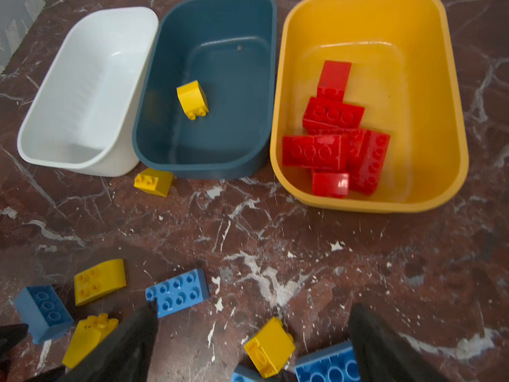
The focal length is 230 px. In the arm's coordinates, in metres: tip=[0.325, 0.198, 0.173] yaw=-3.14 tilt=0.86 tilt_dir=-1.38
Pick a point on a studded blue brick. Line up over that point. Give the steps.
Studded blue brick: at (42, 311)
Going straight down, the gripper lands at: (280, 289)
Offset right in the image ≈ -0.275 m
Offset up in the image ≈ -0.022 m
Image right, in the arm's axes = (cos(yaw), sin(yaw)) = (cos(-3.14), sin(-3.14)) = (-1.000, -0.002)
Image up, in the arm's axes = (-sin(yaw), cos(yaw)) = (0.002, -1.000)
Move = offset right · image right + offset up · image up = -0.275 · (-1.000, -0.002) + (-0.022) · (0.002, -1.000) = (0.275, 0.023) m
Goal = tip + move = (0.325, 0.198) + (0.275, 0.023) = (0.600, 0.221) m
Length of the move = √(0.275² + 0.023²) = 0.276 m
Already lined up (within 0.02 m)? 0.276 ≥ 0.02, so no
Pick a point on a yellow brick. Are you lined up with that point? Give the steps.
Yellow brick: at (270, 349)
Going straight down, the gripper lands at: (280, 289)
Offset right in the image ≈ -0.009 m
Offset up in the image ≈ -0.045 m
Image right, in the arm's axes = (cos(yaw), sin(yaw)) = (cos(-3.14), sin(-3.14)) = (-1.000, -0.002)
Image up, in the arm's axes = (-sin(yaw), cos(yaw)) = (0.002, -1.000)
Move = offset right · image right + offset up · image up = -0.009 · (-1.000, -0.002) + (-0.045) · (0.002, -1.000) = (0.009, 0.045) m
Goal = tip + move = (0.325, 0.198) + (0.009, 0.045) = (0.334, 0.243) m
Length of the move = √(0.009² + 0.045²) = 0.046 m
Lined up (within 0.02 m)? 0.046 ≥ 0.02, so no
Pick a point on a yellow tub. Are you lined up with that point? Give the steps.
Yellow tub: at (379, 27)
Going straight down, the gripper lands at: (280, 289)
Offset right in the image ≈ 0.145 m
Offset up in the image ≈ 0.288 m
Image right, in the arm's axes = (cos(yaw), sin(yaw)) = (cos(-3.14), sin(-3.14)) = (-1.000, -0.002)
Image up, in the arm's axes = (-sin(yaw), cos(yaw)) = (0.002, -1.000)
Move = offset right · image right + offset up · image up = 0.145 · (-1.000, -0.002) + 0.288 · (0.002, -1.000) = (-0.144, -0.288) m
Goal = tip + move = (0.325, 0.198) + (-0.144, -0.288) = (0.181, -0.090) m
Length of the move = √((-0.144)² + (-0.288)²) = 0.322 m
Lined up (within 0.02 m)? 0.322 ≥ 0.02, so no
